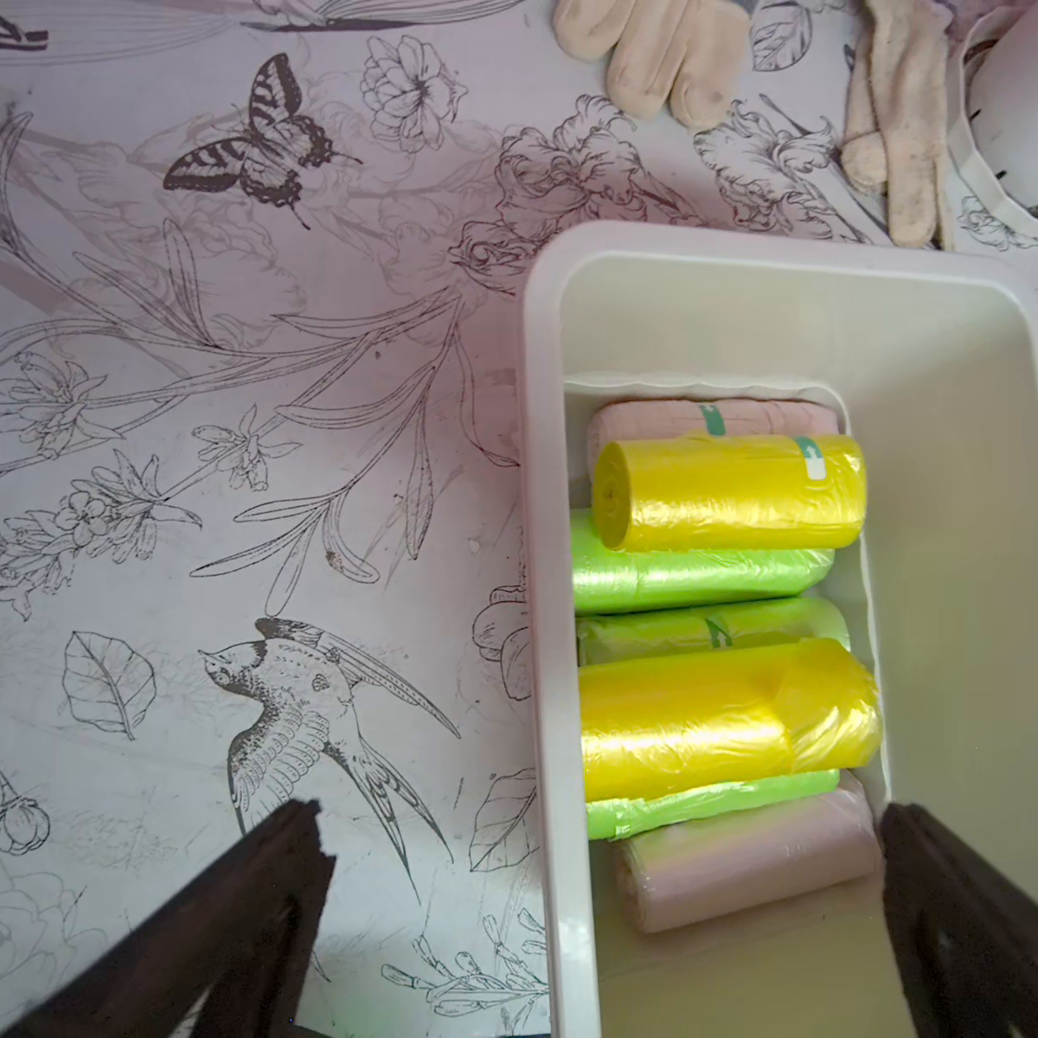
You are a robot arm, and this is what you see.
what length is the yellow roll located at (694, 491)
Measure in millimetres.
Roughly 126mm
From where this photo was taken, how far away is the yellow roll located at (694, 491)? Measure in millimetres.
Roughly 247mm
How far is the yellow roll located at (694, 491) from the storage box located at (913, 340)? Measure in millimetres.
Roughly 120mm
